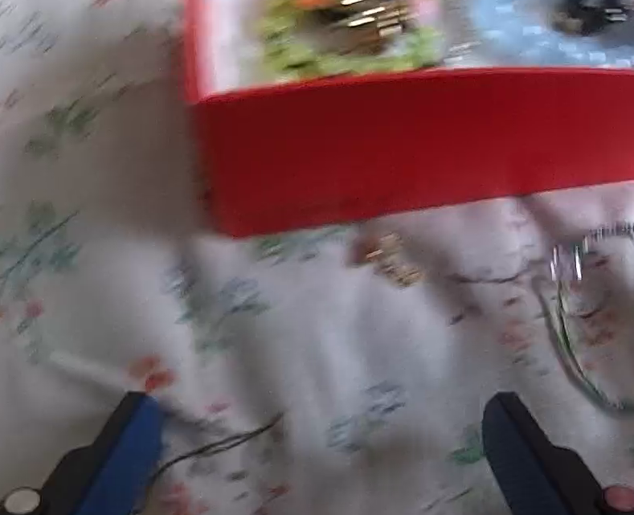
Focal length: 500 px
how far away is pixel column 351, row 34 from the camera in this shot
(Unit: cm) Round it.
approximately 12 centimetres
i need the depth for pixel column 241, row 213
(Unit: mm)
approximately 130 millimetres
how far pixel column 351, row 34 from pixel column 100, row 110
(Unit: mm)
approximately 88 millimetres
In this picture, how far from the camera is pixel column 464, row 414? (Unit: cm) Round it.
approximately 12 centimetres
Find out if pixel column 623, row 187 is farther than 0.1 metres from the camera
yes
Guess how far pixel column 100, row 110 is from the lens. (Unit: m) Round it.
approximately 0.15 metres
